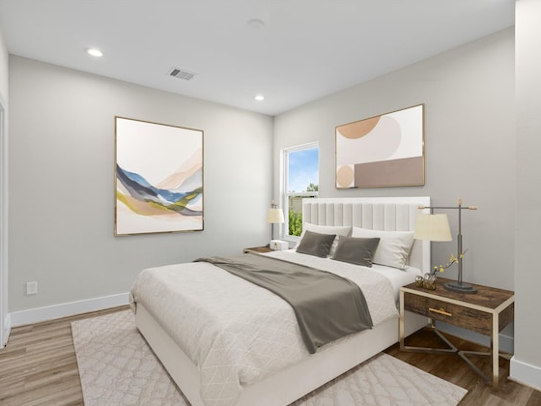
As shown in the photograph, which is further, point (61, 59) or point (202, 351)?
point (61, 59)

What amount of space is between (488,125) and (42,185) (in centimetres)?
458

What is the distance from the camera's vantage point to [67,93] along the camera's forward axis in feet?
11.5

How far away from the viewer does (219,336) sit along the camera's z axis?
1.65 metres

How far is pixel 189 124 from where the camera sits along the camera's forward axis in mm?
4397

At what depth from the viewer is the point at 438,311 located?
240 cm

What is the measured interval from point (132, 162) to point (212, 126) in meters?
1.30

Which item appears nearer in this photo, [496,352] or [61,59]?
[496,352]

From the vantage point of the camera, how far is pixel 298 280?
2.45 meters

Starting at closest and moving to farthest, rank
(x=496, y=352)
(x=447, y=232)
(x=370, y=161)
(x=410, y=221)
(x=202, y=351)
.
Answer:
(x=202, y=351), (x=496, y=352), (x=447, y=232), (x=410, y=221), (x=370, y=161)

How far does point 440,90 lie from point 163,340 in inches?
137

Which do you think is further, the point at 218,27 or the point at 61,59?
the point at 61,59

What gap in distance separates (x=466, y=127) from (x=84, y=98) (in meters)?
4.18

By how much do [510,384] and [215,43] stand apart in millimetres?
3713

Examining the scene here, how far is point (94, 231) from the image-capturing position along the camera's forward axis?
145 inches

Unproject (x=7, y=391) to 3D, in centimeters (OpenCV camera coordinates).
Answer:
(-183, 132, 214)

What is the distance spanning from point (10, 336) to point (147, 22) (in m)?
3.22

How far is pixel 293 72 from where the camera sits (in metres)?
3.55

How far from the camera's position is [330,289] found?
7.37 ft

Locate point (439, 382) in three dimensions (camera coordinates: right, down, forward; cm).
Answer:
(122, 130, 217)

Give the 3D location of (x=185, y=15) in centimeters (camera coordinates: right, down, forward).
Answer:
(-69, -154, 250)

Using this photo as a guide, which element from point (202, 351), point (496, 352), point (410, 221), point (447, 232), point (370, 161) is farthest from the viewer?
point (370, 161)

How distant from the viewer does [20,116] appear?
3.24m
